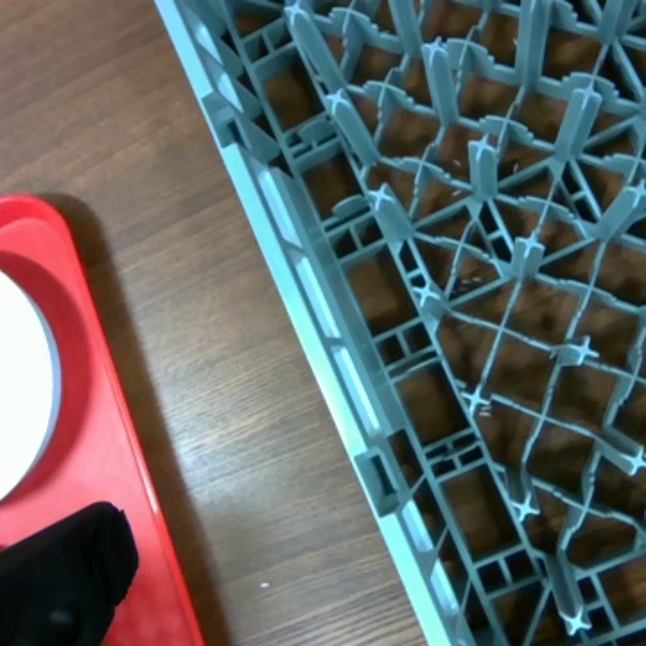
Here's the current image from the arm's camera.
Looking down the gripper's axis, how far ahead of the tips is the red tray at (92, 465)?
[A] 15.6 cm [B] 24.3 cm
B
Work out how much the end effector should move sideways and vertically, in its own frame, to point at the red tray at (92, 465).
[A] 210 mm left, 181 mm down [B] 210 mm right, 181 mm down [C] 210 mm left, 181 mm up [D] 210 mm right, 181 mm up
A
